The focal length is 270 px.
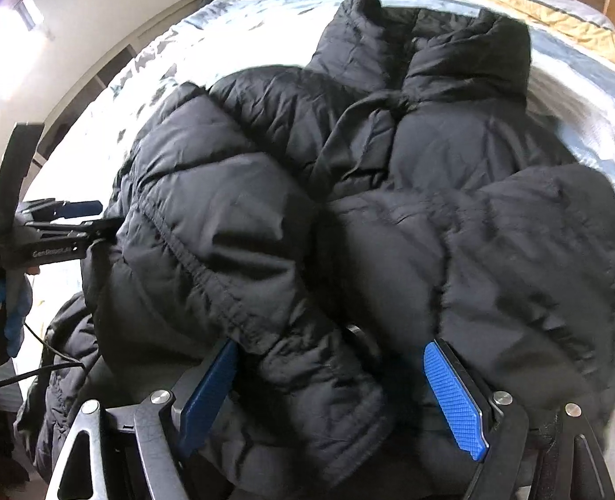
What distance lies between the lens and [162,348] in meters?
0.129

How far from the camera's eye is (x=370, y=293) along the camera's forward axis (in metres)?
0.116

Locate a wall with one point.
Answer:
(82, 53)

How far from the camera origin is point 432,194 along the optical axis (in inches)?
5.15

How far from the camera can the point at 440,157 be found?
18.8cm

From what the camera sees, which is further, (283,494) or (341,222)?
(341,222)

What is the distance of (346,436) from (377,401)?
1.9cm

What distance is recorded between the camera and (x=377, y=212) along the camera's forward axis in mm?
130

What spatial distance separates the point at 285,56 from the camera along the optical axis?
0.389m

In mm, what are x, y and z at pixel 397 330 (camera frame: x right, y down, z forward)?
(38, 34, 109)

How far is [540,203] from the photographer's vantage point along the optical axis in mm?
113

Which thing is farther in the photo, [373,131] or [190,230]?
[373,131]

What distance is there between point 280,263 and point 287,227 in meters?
0.016

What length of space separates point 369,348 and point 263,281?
2.05 inches

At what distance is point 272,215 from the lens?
11.9 centimetres

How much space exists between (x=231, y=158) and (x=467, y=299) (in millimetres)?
153

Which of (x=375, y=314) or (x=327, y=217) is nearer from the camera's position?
(x=375, y=314)

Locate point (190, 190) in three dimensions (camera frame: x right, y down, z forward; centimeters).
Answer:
(-6.5, -3.4, 14.1)
